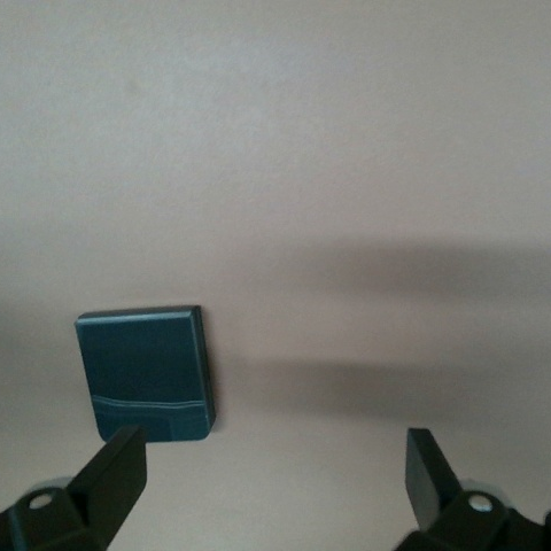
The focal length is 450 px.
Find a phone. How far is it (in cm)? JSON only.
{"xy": [146, 373], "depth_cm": 26.5}
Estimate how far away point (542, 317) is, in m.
0.260
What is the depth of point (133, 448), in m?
0.141
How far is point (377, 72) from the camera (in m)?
0.237
